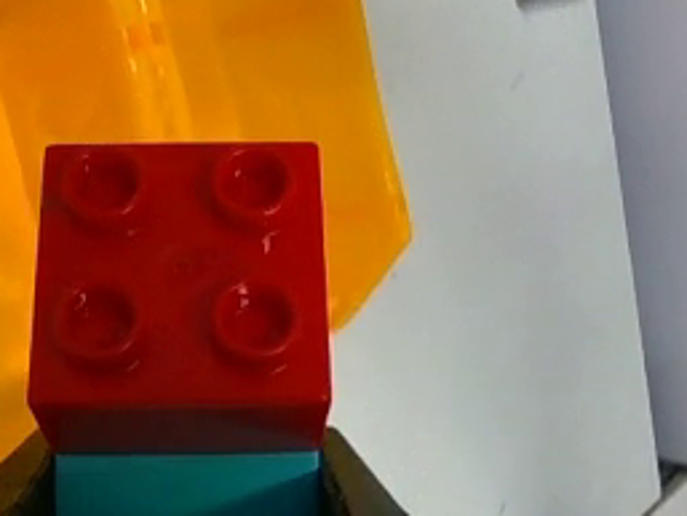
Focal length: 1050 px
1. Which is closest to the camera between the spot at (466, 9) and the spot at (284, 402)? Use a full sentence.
Between the spot at (466, 9) and the spot at (284, 402), the one that comes first in depth is the spot at (284, 402).
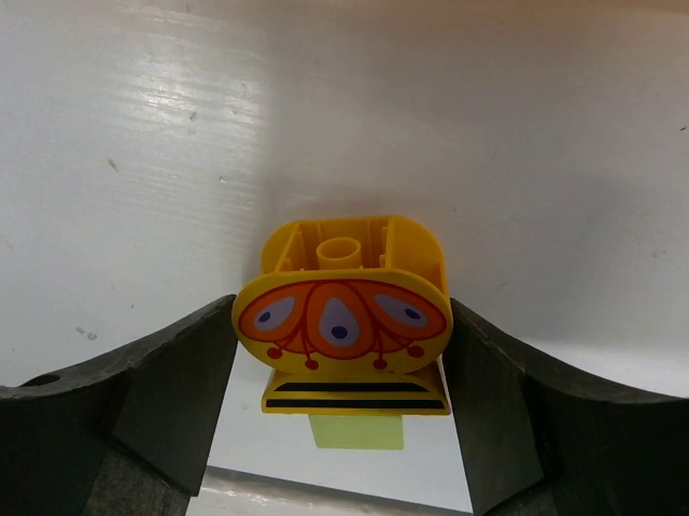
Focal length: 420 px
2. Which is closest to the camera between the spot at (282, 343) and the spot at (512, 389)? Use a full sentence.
Between the spot at (282, 343) and the spot at (512, 389), the one that comes first in depth is the spot at (512, 389).
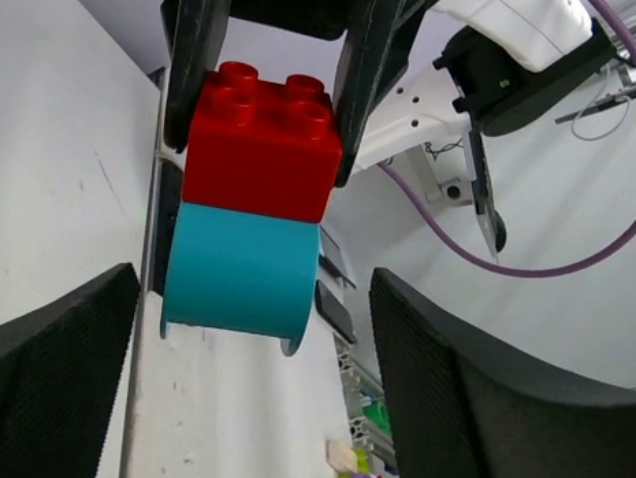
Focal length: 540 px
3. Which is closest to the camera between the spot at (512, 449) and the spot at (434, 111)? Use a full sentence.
Between the spot at (512, 449) and the spot at (434, 111), the one that comes first in depth is the spot at (512, 449).
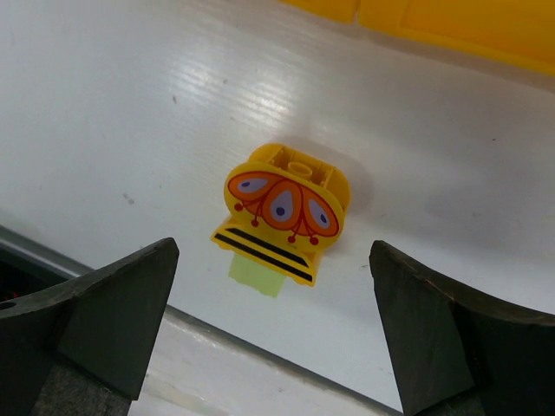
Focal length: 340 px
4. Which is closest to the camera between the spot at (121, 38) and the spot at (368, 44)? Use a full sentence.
Between the spot at (121, 38) and the spot at (368, 44), the one that comes first in depth is the spot at (368, 44).
